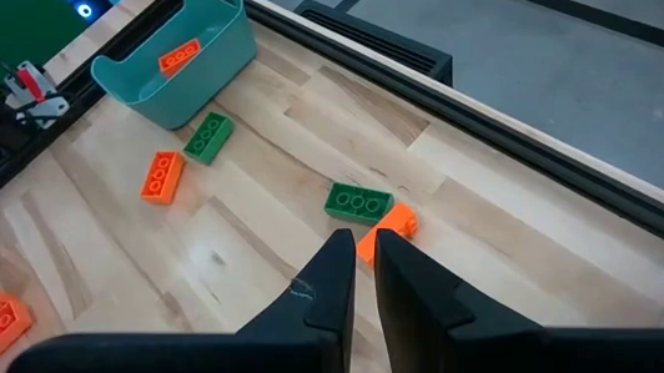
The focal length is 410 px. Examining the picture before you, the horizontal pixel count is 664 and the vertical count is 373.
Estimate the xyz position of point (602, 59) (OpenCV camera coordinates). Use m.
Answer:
(0.925, -0.436, 1.369)

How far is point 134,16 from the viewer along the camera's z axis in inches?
27.80

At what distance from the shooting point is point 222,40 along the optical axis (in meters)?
0.506

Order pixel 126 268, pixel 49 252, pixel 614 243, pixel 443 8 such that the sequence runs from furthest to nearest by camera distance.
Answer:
pixel 443 8 → pixel 49 252 → pixel 126 268 → pixel 614 243

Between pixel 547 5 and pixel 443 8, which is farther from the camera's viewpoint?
pixel 443 8

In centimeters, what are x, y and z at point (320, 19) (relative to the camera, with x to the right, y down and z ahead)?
(-3.0, -42.8, 103.1)

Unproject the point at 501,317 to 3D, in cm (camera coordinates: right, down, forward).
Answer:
(2.6, 2.0, 6.3)

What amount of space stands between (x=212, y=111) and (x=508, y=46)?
1.339 meters

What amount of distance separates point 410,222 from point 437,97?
15.7 centimetres

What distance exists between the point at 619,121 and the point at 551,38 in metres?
0.410

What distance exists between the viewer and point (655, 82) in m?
1.280

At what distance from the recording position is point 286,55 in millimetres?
563

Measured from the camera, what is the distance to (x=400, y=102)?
476mm

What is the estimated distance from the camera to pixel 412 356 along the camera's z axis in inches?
2.95

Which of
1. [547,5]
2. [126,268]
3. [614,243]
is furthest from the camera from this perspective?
[547,5]

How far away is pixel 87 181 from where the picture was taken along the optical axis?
21.86 inches

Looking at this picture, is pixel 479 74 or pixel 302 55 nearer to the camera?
pixel 302 55

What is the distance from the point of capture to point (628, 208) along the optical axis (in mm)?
351

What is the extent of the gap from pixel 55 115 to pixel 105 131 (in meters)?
0.087

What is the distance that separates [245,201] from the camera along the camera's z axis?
47.2 centimetres

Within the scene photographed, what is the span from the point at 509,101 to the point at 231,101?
3.748 ft

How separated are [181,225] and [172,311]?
99 millimetres

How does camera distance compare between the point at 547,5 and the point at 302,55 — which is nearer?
the point at 302,55
